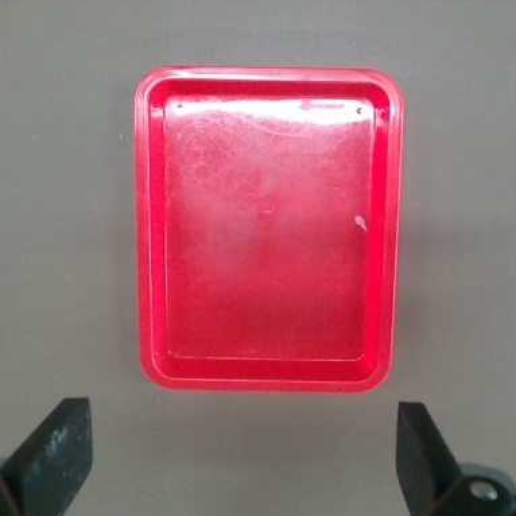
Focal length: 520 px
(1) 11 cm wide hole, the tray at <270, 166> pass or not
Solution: No
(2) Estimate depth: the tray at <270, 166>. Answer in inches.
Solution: Around 21.5 in
